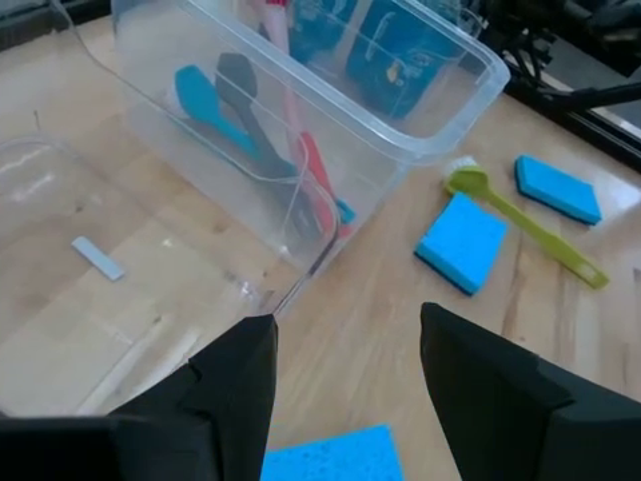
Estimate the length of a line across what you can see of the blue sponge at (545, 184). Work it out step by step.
Real size ≈ 10.7 cm
Endpoints: (516, 170), (598, 209)
Size in pixels = √((598 − 516)² + (209 − 170)²) = 91 px
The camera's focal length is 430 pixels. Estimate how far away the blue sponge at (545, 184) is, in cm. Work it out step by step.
Distance = focal length × real size / size in pixels = 430 × 10.7 / 91 = 50.6 cm
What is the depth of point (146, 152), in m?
0.35
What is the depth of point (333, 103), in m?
0.21
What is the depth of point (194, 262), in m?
0.30
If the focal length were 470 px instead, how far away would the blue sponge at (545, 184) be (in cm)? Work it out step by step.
Distance = focal length × real size / size in pixels = 470 × 10.7 / 91 = 55.3 cm
